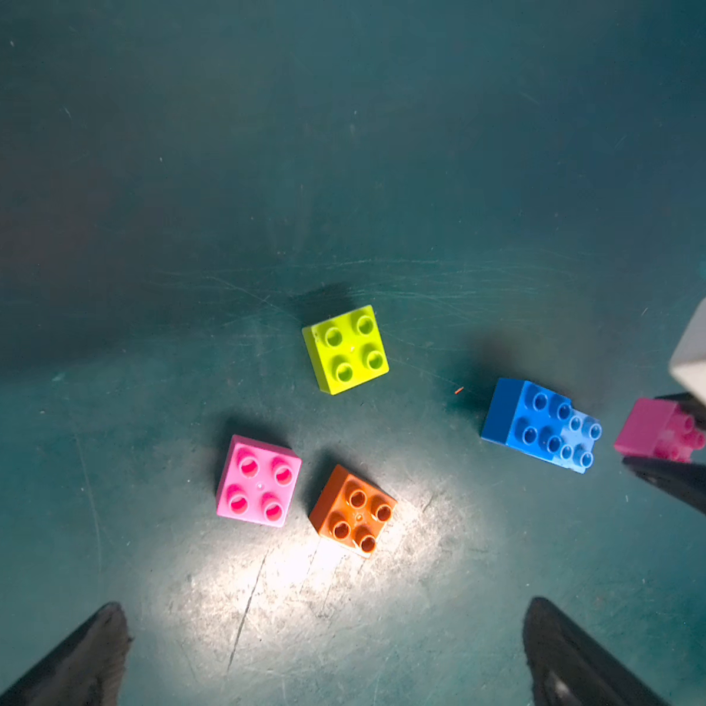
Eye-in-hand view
(1) From this photo, how wide is the lime-green studded plastic brick at pixel column 342, row 342? Roughly is fine.
Solution: 0.03 meters.
(2) Find the true width of the lego at pixel column 263, row 466.
A: 0.02 meters
B: 0.03 meters
Solution: B
(3) How far away from the viewer does the pink brick at pixel column 659, row 432 sit?
A: 0.14 meters
B: 0.20 meters
C: 0.44 meters
D: 0.30 meters
Solution: B
